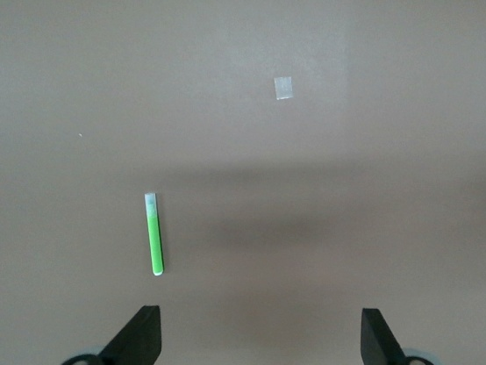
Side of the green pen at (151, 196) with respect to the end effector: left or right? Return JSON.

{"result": "left"}

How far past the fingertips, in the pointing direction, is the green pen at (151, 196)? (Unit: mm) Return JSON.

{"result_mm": 356}

